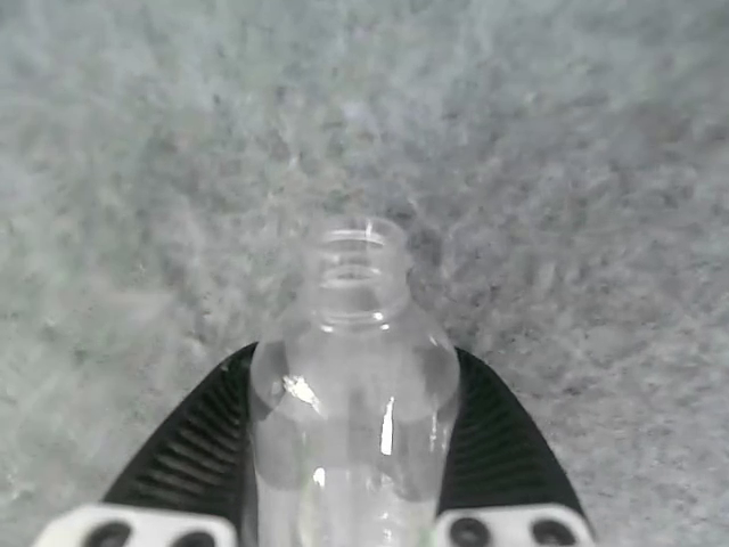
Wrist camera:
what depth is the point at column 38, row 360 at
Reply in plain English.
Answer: Depth: 13.8 centimeters.
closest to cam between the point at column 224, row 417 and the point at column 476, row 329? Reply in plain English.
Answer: The point at column 224, row 417.
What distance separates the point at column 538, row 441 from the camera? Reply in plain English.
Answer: Somewhere near 9.4 centimeters.
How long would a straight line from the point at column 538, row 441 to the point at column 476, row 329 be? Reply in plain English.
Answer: Around 3.3 centimeters.
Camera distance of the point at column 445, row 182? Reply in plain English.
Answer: It's about 10.6 centimeters away.
